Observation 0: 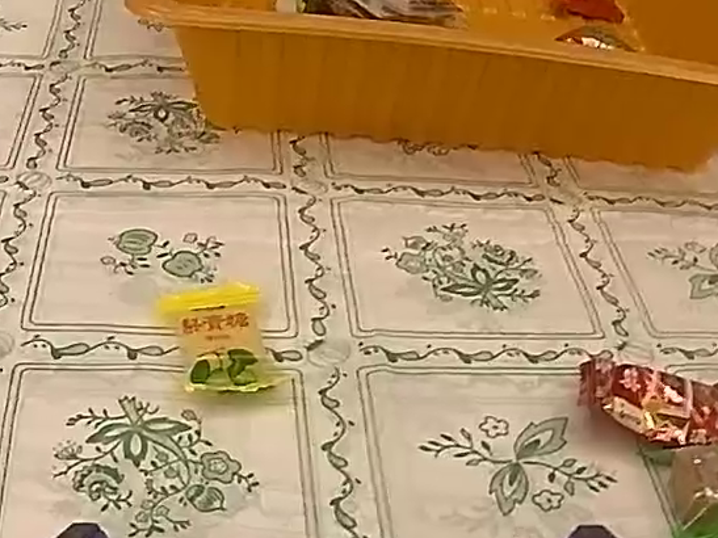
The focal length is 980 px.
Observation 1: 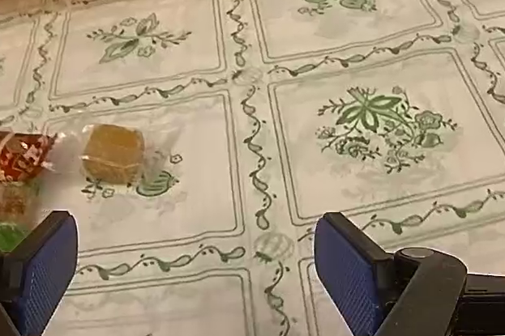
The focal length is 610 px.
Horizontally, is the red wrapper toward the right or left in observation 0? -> Right
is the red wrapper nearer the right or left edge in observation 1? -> Left
